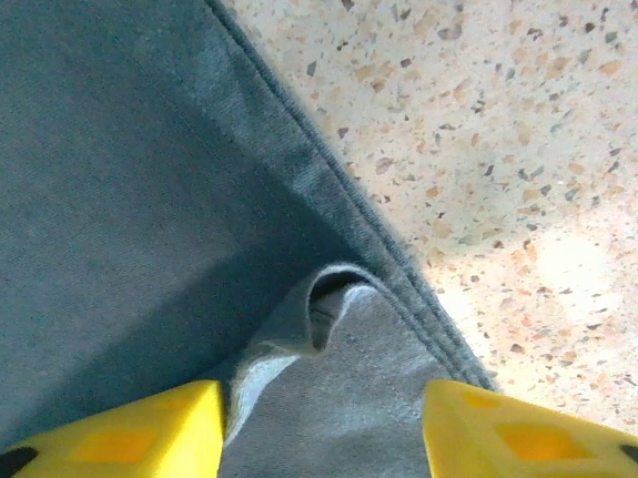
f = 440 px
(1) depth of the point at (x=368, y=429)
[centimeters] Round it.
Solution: 13
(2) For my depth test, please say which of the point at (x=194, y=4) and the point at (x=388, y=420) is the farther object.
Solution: point at (x=388, y=420)
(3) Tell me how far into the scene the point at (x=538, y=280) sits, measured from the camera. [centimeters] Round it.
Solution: 11
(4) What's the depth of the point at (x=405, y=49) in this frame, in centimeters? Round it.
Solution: 9
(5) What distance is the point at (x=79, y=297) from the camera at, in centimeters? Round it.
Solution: 13
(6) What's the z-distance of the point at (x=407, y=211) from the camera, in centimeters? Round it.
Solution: 11
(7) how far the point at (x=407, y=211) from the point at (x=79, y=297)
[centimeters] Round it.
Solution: 10
